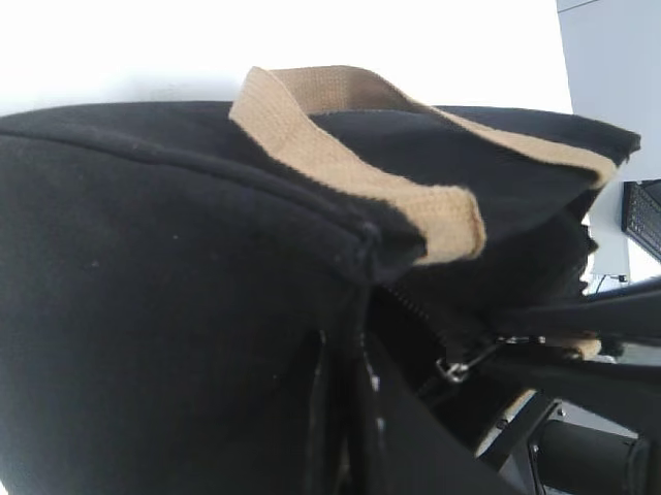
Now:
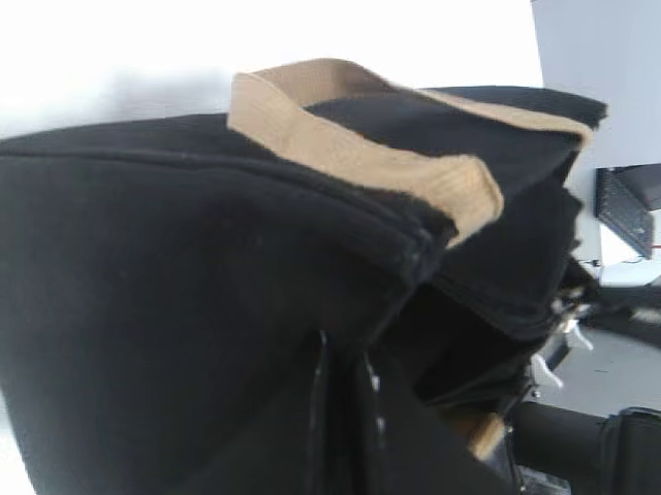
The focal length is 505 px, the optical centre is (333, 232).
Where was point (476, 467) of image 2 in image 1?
on the gripper
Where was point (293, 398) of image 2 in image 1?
on the gripper
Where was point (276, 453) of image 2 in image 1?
on the gripper
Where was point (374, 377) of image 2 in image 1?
on the gripper
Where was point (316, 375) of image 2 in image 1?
on the gripper
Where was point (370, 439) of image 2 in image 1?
on the gripper
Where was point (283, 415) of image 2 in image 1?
on the gripper
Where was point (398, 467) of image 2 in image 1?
on the gripper
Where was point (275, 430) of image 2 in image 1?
on the gripper
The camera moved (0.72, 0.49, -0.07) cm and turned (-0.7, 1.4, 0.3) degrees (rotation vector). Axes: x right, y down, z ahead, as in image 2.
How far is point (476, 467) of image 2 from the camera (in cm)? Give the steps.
In image 1: it moves with the camera, so can't triangulate
Depth: about 6.8 cm
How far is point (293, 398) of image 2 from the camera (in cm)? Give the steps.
In image 1: it moves with the camera, so can't triangulate
Depth: about 8.5 cm
